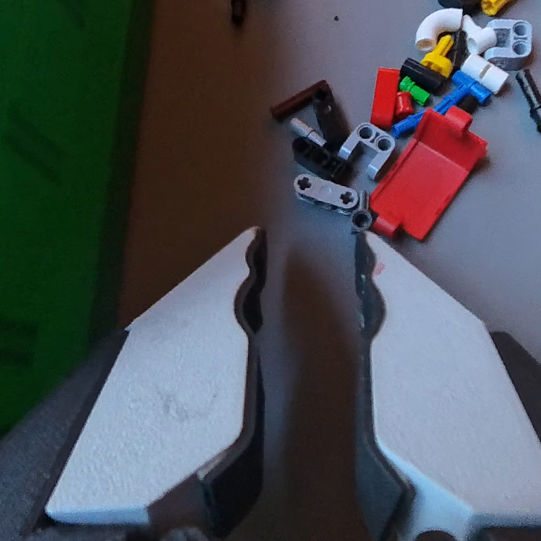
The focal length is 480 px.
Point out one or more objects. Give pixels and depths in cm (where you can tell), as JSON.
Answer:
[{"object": "green bin", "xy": [36, 78], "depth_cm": 12.2}, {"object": "small dark grey pin", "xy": [362, 219]}, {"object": "flat grey link", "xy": [326, 191], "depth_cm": 17.0}]

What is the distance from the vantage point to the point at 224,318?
0.10 metres

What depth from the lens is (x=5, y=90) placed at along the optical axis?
0.361 feet

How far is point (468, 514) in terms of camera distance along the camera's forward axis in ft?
0.20

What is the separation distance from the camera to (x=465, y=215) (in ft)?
0.55

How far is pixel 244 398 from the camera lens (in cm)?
8.0
